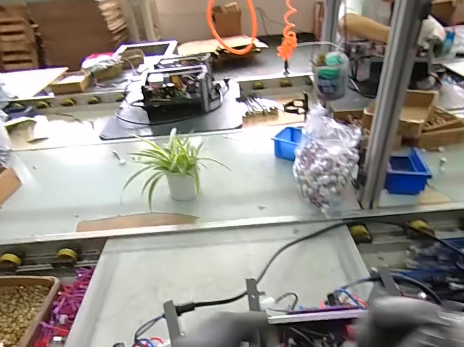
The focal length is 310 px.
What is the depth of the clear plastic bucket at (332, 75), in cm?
57.6
